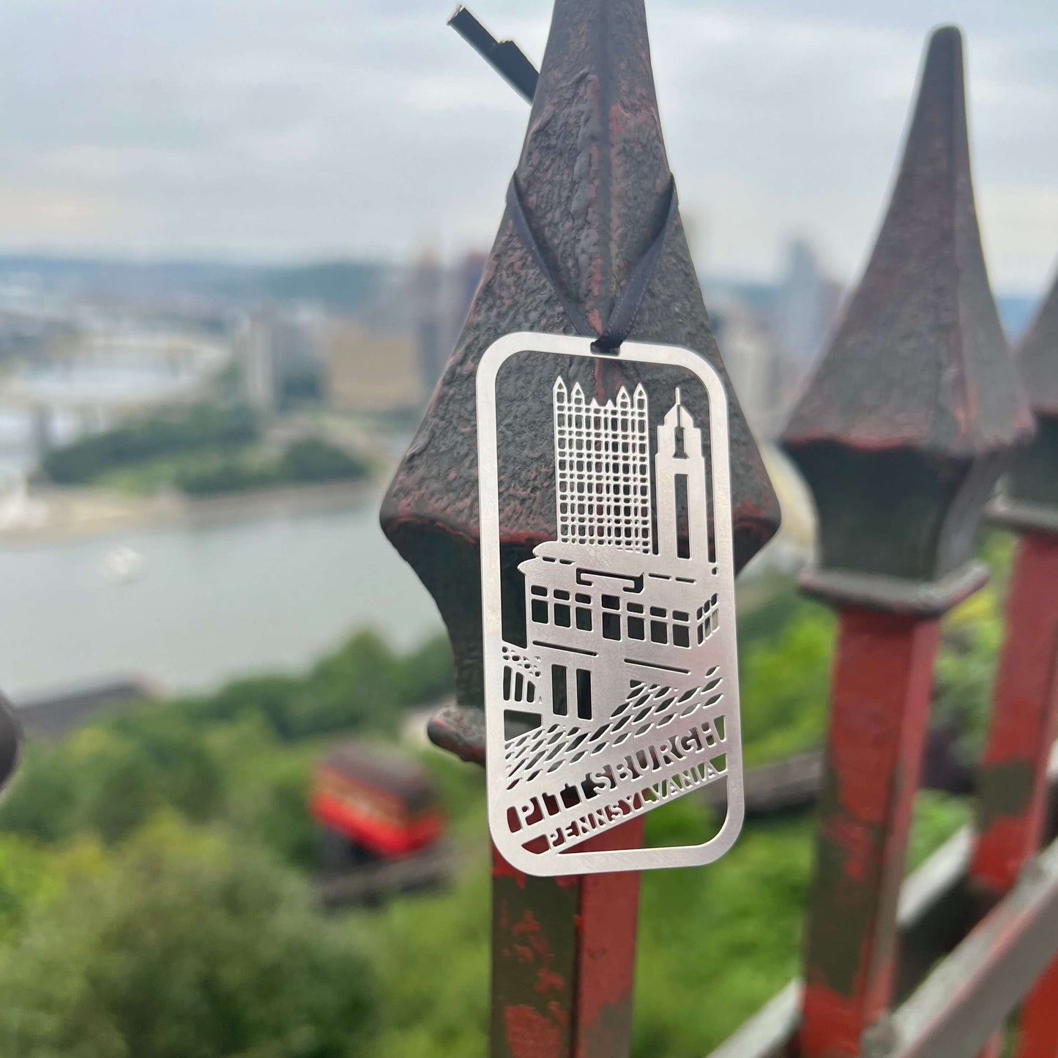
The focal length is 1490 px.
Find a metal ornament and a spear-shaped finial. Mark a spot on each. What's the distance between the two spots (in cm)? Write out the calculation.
Metal ornament: pixel (608, 600), depth ≈ 23.4 cm
Spear-shaped finial: pixel (914, 365), depth ≈ 33.8 cm
Difference in the image plane ≈ 8.9 cm
Depth difference = 33.8 − 23.4 = 10.4 cm
Distance = √(difference in the image plane² + depth difference²) = √(8.9² + 10.4²) = 13.7 cm
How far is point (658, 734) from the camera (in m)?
0.23
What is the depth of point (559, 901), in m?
0.26
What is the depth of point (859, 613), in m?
0.37
